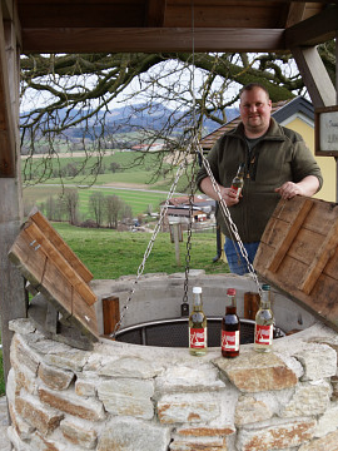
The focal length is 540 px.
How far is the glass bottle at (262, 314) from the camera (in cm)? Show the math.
Edges: (265, 284), (263, 351)
Actual span ≈ 32.6 cm
Span in pixels = √((265 - 263)² + (351 - 284)²) = 67 px
Distance = focal length × actual span / span in pixels = 540 × 32.6 / 67 = 262.7 cm
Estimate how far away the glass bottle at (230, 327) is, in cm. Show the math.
Edges: (230, 288), (230, 358)
Actual span ≈ 32.4 cm
Span in pixels = 358 - 288 = 70 px
Distance = focal length × actual span / span in pixels = 540 × 32.4 / 70 = 249.9 cm
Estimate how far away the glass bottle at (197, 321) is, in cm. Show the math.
Edges: (198, 286), (197, 355)
Actual span ≈ 32.9 cm
Span in pixels = √((198 - 197)² + (355 - 286)²) = 69 px
Distance = focal length × actual span / span in pixels = 540 × 32.9 / 69 = 257.5 cm
